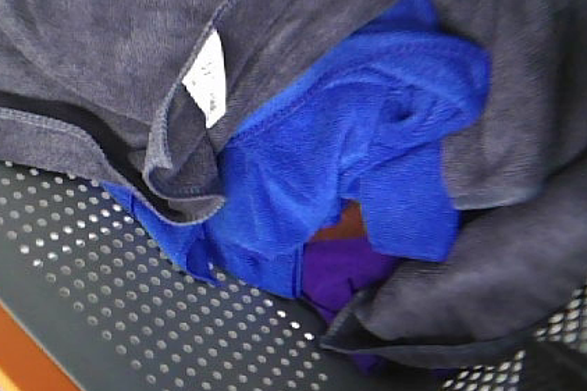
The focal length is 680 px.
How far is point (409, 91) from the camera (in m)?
0.304
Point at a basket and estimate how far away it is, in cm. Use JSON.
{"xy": [123, 310], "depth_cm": 35.5}
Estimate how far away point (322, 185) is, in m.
0.339
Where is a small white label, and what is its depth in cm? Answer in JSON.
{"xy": [206, 82], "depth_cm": 27.6}
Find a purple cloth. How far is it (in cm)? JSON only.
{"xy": [345, 276], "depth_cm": 38.7}
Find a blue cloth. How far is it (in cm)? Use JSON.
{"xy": [359, 146], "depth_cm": 32.2}
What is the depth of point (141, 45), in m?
0.333
